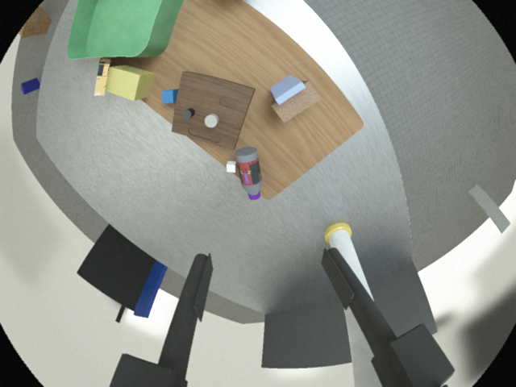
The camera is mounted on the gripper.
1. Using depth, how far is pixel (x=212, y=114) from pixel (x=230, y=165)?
5 inches
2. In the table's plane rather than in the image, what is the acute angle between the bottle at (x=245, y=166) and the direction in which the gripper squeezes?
81°
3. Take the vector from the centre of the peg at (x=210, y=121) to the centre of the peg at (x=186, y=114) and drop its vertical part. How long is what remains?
2 inches
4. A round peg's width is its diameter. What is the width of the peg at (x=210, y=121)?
1 inch
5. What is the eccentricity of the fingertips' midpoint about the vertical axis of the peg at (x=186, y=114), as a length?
7 inches
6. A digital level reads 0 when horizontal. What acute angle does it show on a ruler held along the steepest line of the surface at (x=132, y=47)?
0°
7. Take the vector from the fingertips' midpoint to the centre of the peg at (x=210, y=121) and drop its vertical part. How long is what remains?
5 inches
